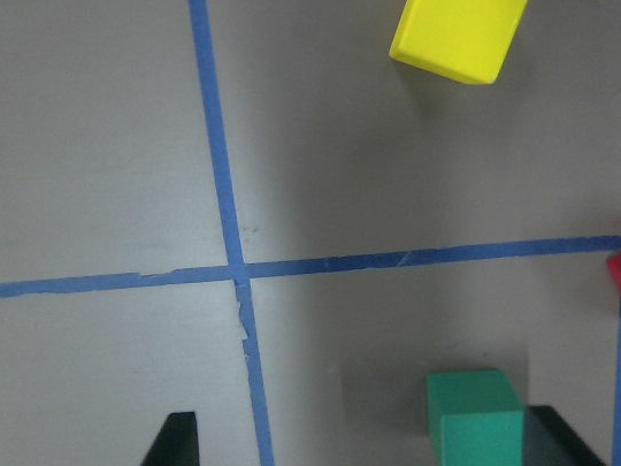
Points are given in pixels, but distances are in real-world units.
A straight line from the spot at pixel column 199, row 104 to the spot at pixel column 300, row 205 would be 8 cm long.
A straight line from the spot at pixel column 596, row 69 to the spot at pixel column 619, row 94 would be 2 cm long.
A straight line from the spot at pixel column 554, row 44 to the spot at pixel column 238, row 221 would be 21 cm long.
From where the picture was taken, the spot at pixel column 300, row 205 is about 32 cm away.
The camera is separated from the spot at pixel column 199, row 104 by 31 cm.
